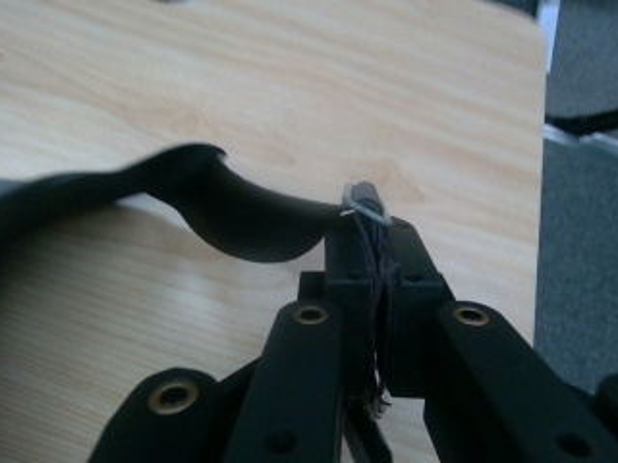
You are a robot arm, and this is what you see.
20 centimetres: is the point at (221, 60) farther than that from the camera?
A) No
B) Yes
B
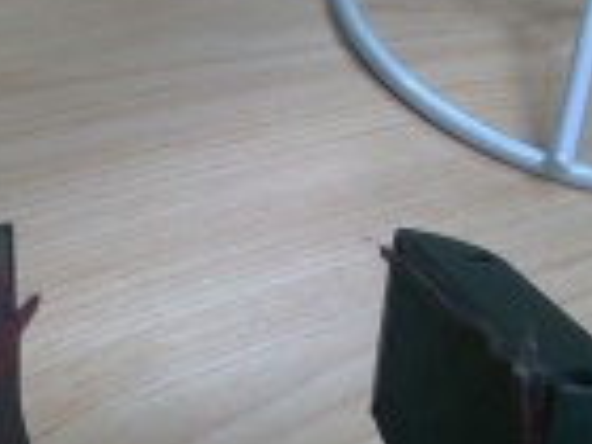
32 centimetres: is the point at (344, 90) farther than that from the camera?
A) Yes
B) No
B
